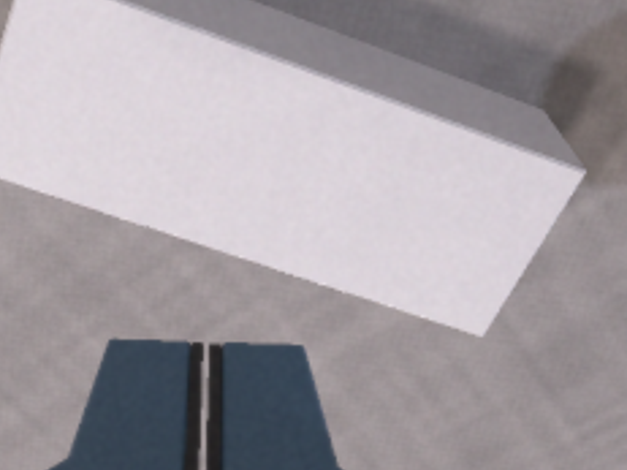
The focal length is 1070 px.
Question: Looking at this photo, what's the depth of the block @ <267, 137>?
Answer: The block @ <267, 137> lies at roughly 18.2 centimetres from the camera.

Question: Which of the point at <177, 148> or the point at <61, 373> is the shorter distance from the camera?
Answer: Measured from the camera, the closer of the point at <177, 148> and the point at <61, 373> is the point at <177, 148>.

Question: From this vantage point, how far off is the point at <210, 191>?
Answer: Looking through the camera, the point at <210, 191> is about 18.6 centimetres away.

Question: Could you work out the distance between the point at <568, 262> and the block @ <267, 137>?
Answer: The Euclidean distance from the point at <568, 262> to the block @ <267, 137> measures 8.4 centimetres.

